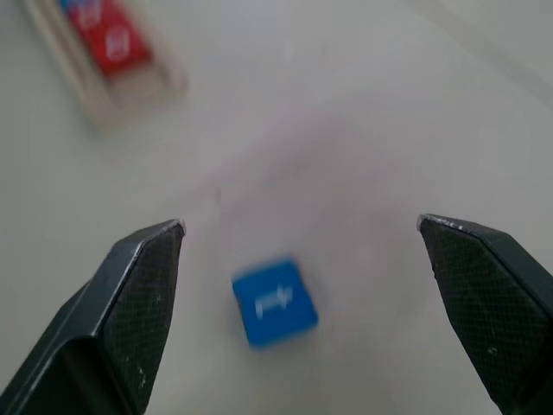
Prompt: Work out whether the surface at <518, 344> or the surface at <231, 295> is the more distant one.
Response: The surface at <231, 295>

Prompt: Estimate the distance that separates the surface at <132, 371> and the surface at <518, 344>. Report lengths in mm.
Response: 73 mm

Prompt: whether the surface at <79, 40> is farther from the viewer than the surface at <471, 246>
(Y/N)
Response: Y

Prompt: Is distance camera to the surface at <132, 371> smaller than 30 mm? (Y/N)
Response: N

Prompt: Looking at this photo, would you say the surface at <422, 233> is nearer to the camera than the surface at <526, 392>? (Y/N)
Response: N

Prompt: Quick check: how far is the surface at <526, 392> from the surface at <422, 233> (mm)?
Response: 47 mm

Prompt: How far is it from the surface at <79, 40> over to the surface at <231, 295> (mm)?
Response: 178 mm

